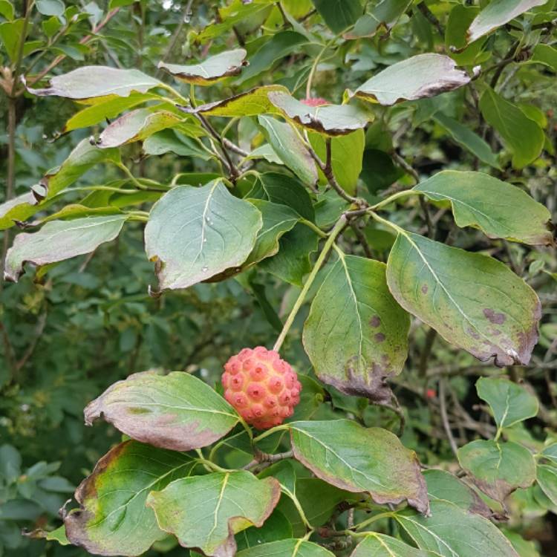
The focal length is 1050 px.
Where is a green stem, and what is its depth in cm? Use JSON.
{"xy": [310, 281], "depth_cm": 33.8}
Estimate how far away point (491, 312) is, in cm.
32.6
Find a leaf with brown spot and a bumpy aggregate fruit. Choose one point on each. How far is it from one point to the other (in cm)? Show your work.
Leaf with brown spot: pixel (165, 410), depth ≈ 30.2 cm
Bumpy aggregate fruit: pixel (261, 387), depth ≈ 31.8 cm
Gap across the image ≈ 2.8 cm
Depth gap = 31.8 − 30.2 = 1.6 cm
Distance = √(gap across the image² + depth gap²) = √(2.8² + 1.6²) = 3.2 cm
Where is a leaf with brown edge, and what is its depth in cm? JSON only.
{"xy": [466, 298], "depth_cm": 32.9}
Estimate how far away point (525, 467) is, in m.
0.38
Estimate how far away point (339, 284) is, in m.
0.34
